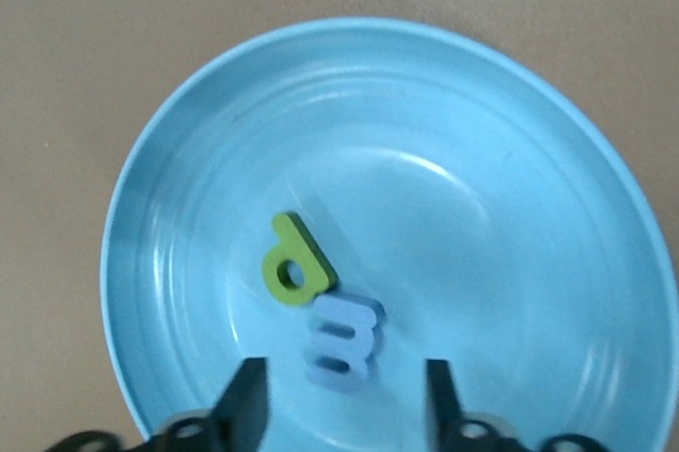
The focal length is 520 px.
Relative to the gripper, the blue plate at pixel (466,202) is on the right.
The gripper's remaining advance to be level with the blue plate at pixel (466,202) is 17 mm.
